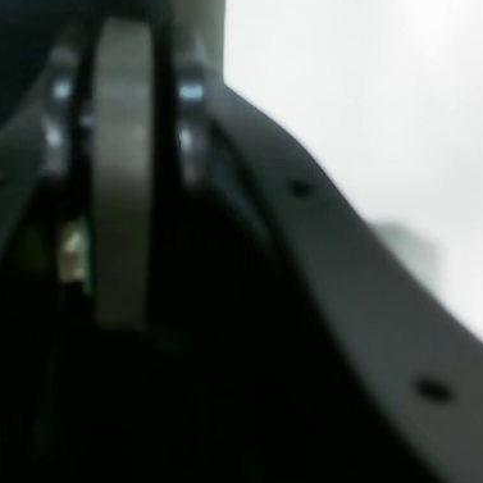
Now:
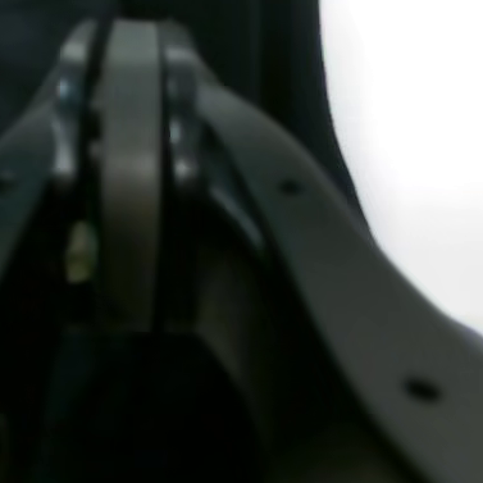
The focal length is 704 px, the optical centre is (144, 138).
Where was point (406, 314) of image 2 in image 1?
on the gripper
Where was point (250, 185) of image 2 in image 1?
on the gripper
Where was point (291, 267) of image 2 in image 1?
on the gripper
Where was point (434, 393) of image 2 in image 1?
on the gripper
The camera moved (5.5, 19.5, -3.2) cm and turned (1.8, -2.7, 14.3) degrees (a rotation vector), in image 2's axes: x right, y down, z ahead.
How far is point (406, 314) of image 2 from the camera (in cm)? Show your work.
Same point in image 1: it moves with the camera, so can't triangulate
Depth ~ 6.6 cm
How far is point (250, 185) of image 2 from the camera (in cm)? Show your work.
Same point in image 1: it moves with the camera, so can't triangulate
Depth ~ 8.7 cm
